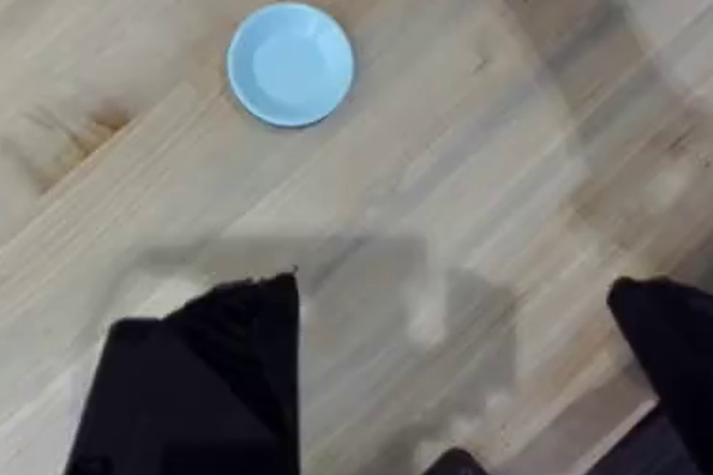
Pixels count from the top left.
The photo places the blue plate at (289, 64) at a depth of 435 mm.
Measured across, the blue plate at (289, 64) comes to 81 mm.
